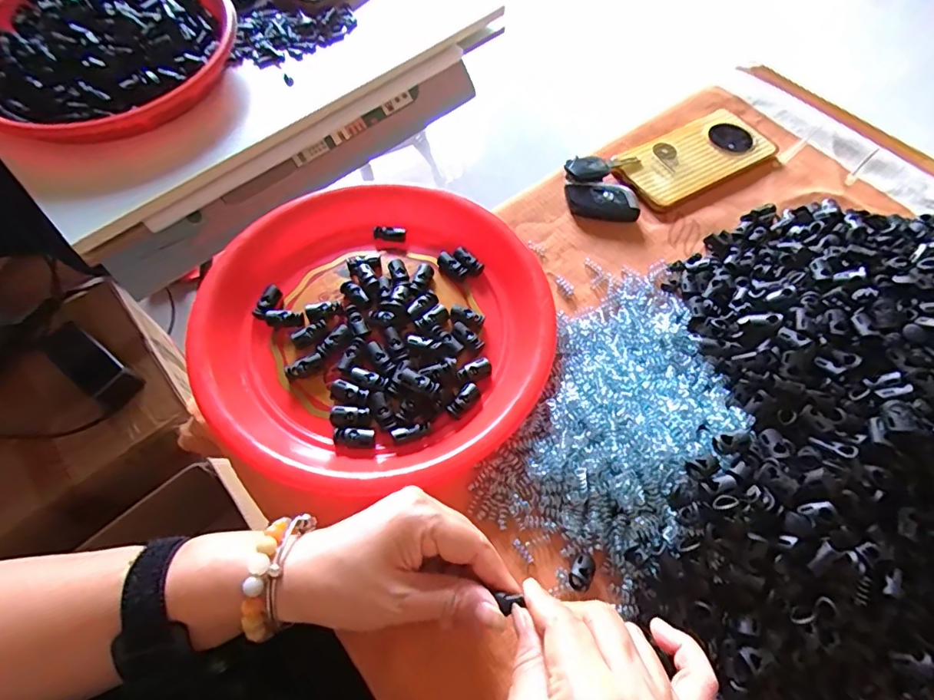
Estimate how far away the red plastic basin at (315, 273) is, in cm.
37.3
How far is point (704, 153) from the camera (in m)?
0.484
